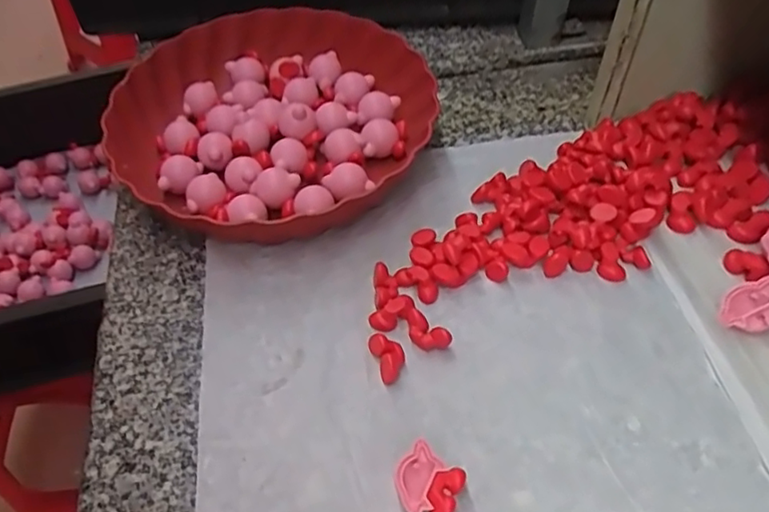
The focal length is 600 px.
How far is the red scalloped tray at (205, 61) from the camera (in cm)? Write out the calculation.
Opposite edges: (101, 119), (436, 119)
True span ≈ 26.0 cm
Span in pixels = 436 - 101 = 335 px
Depth = focal length · true span / span in pixels = 600 · 26.0 / 335 = 46.6 cm
